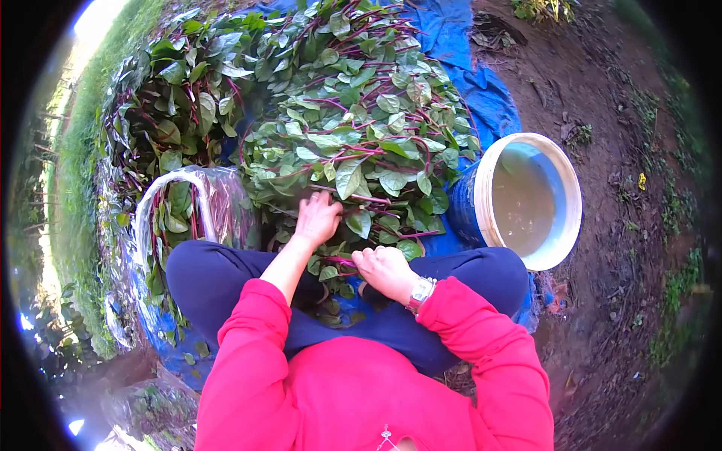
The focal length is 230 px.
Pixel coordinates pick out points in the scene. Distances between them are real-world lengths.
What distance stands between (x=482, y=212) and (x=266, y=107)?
67.0 cm

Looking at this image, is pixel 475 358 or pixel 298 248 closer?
pixel 475 358

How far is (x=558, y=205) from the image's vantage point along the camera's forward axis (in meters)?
0.46

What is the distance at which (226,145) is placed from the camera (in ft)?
2.10

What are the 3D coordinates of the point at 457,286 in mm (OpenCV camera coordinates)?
(135, 84, 321)

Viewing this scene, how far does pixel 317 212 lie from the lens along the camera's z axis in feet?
1.51

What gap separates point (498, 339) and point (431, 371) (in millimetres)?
162

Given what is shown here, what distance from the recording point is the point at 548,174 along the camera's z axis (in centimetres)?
46.8

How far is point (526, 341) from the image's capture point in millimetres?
243

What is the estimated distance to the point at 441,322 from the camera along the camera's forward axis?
0.30 m

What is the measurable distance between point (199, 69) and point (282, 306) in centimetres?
57.0

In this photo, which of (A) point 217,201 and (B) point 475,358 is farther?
(A) point 217,201

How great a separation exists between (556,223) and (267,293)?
68.1 cm

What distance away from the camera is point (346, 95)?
1.760 ft

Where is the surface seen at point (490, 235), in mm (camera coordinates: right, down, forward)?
(239, 9, 403)

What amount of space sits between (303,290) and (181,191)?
427 millimetres

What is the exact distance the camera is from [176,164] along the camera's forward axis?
0.44 meters

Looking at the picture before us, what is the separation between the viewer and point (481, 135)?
26.94 inches

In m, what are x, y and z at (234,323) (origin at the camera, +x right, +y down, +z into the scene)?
(-0.175, 0.123, 0.252)

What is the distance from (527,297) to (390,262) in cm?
67.2
